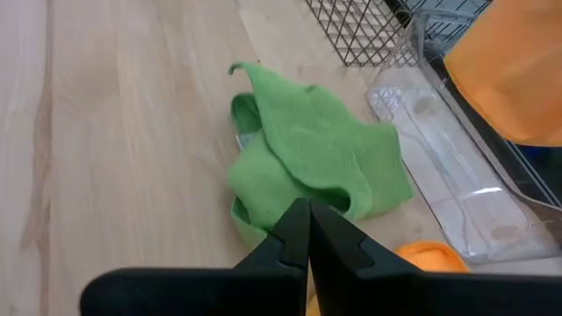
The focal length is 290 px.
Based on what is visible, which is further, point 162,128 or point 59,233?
point 162,128

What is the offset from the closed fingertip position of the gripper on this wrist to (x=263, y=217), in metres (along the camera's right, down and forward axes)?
(-0.023, 0.020, 0.084)

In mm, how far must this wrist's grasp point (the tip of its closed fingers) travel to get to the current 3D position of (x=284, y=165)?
100

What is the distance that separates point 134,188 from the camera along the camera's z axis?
0.207 m

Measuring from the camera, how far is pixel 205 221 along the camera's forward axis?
0.698ft

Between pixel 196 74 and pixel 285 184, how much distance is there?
157 millimetres

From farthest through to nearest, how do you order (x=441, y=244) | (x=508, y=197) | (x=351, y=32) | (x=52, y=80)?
(x=351, y=32) > (x=508, y=197) > (x=441, y=244) > (x=52, y=80)

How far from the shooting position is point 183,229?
205 mm

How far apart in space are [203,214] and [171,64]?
0.156 meters

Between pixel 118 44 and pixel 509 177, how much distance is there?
1.593ft

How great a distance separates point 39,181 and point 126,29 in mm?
171

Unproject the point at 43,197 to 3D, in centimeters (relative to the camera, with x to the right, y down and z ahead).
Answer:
(-15.6, 2.4, 18.4)

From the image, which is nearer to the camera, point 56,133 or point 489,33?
point 56,133

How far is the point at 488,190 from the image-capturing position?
34.5cm

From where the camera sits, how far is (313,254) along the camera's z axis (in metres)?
0.089

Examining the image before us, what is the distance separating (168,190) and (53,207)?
0.071 metres

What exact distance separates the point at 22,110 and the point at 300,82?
0.249 metres

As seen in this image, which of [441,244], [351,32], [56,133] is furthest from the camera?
[351,32]

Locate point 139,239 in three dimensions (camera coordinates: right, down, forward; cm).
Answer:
(-9.7, 5.4, 19.2)

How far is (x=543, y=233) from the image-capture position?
0.338m

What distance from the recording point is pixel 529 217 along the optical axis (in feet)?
1.131

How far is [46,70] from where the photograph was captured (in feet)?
0.753

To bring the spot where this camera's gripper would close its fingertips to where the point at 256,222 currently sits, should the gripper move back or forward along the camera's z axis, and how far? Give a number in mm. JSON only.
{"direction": "forward", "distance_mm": 84}

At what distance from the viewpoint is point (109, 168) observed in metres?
0.207

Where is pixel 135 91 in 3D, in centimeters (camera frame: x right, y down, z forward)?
(-12.9, -6.0, 24.8)

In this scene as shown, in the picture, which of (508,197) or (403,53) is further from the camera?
(403,53)

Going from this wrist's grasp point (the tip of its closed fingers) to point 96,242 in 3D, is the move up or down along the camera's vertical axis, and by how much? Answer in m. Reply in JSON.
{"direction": "down", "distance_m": 0.035}
